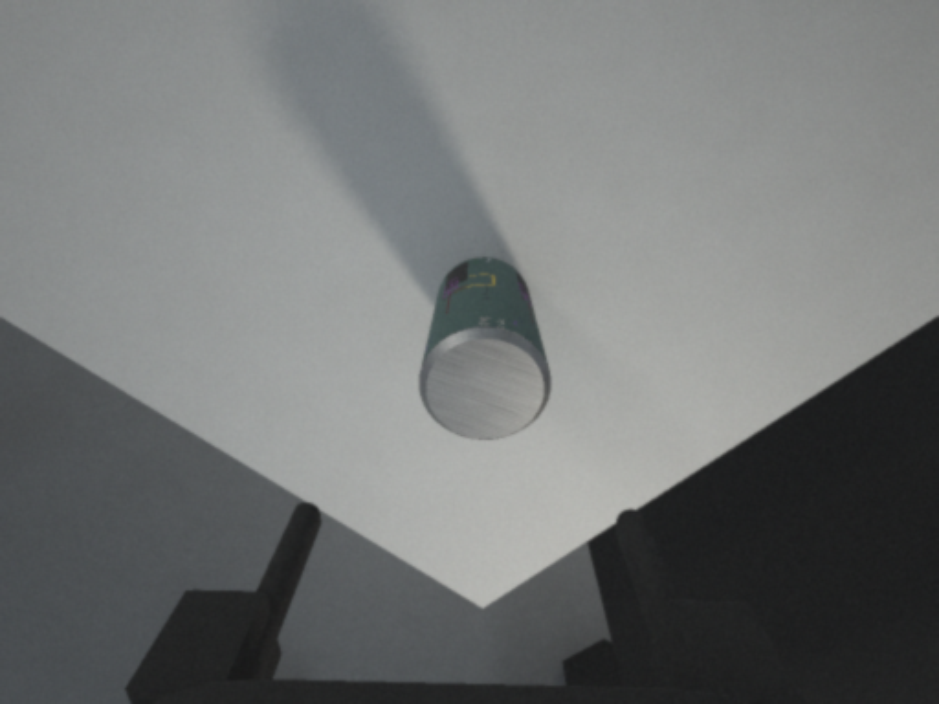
- My fingers need to get to the can. Left or right, up or down, forward or back, by how much each? Reply in plain English.
- 6 millimeters right, 6 millimeters up and 95 millimeters forward in the gripper frame.
- how far to the point at (48, 239) from gripper tips in each direction
Reply in plain English.
- To get to the point at (48, 239): 294 millimeters left, 30 millimeters up and 219 millimeters forward.
- Need the left-right offset of the point at (749, 19) wrt the fingertips. Answer in a sentence.
- It's 151 millimeters right.
- tool tip to the point at (936, 101), in tool frame
Tell me briefly.
- Approximately 271 millimeters right, 114 millimeters up and 212 millimeters forward.
- how far do the fingers have to go forward to get to the point at (749, 19)
Tell me briefly.
- Around 212 millimeters to go.
- State the up/down offset of the point at (749, 19) from the gripper's pointing line in the gripper frame. Answer in a sentence.
- Moving 154 millimeters up aligns it.
